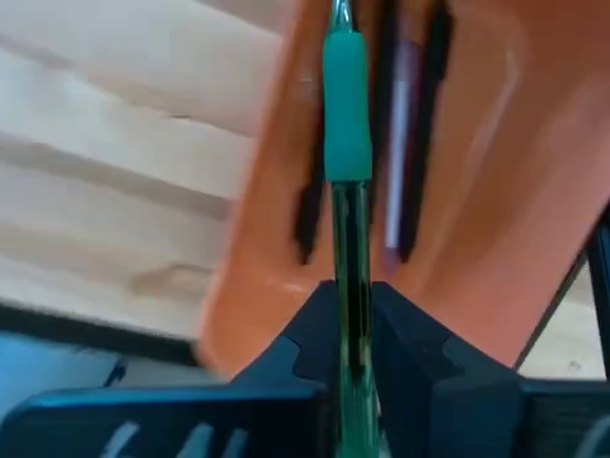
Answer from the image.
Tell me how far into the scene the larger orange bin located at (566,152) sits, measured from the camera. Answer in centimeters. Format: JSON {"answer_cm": 19.4}
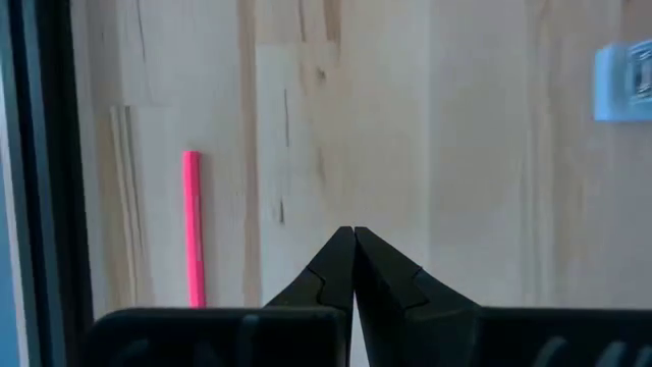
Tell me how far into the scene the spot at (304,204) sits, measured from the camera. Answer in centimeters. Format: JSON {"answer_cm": 17.1}
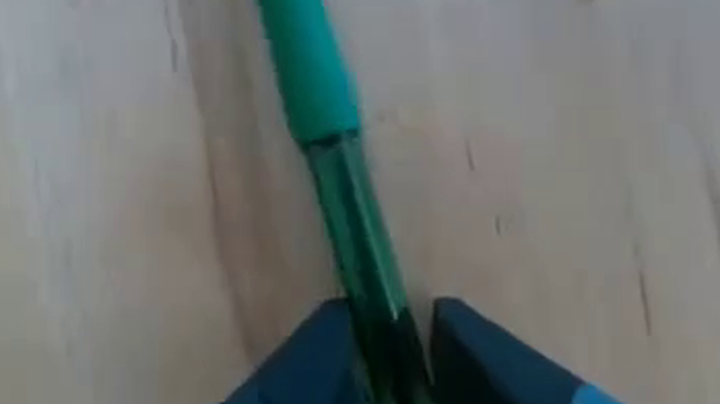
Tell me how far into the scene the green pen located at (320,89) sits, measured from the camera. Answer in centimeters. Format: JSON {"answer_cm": 9.8}
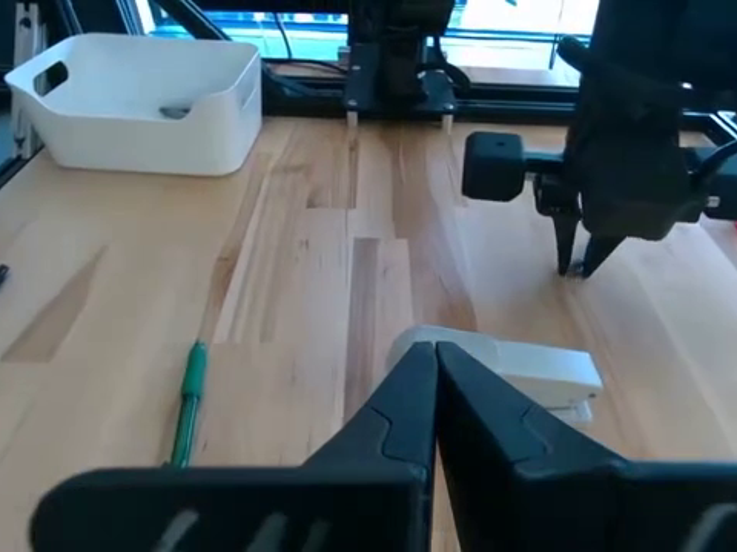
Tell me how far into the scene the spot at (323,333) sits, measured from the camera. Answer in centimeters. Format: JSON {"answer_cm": 33.4}
